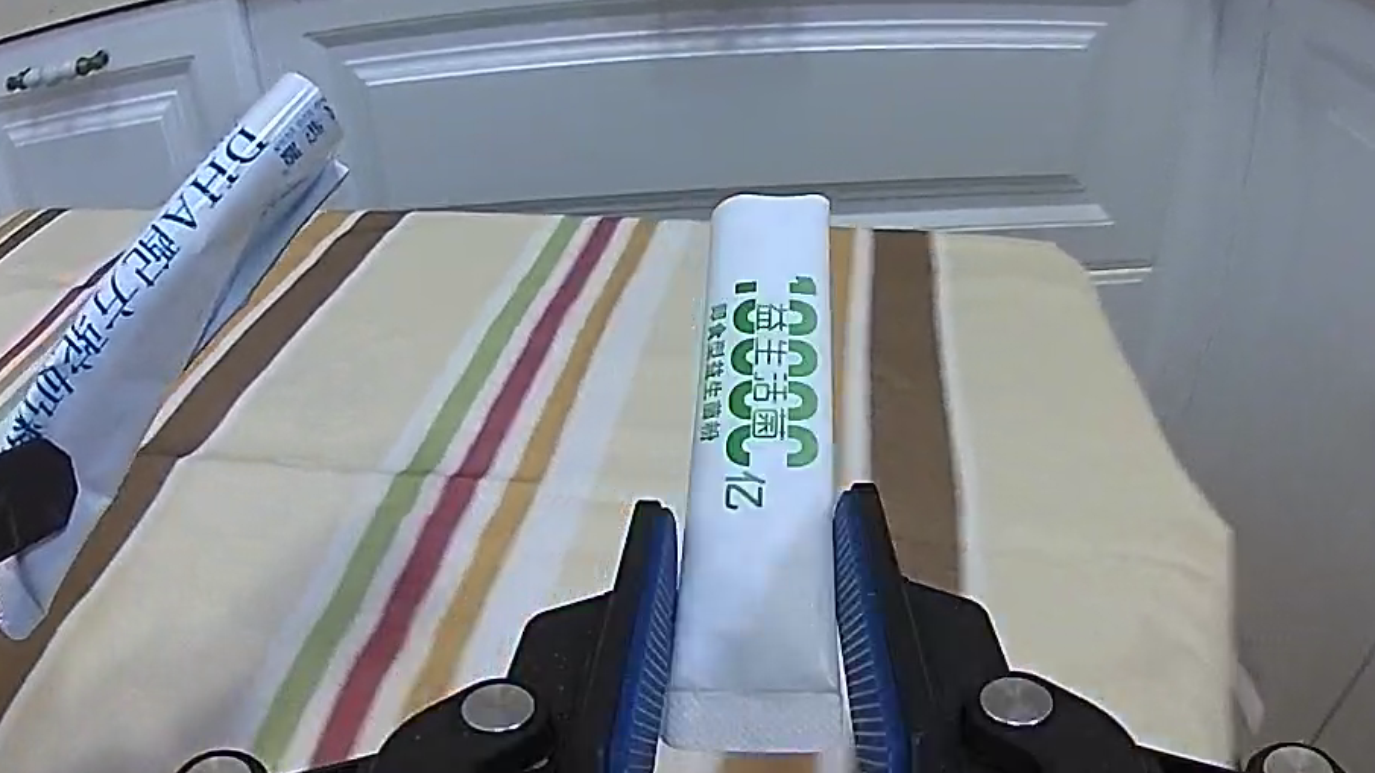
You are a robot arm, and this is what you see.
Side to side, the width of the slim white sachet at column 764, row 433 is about 20 millimetres.
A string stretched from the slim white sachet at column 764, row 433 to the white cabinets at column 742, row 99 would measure 603 millimetres.
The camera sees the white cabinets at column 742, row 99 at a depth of 709 millimetres.
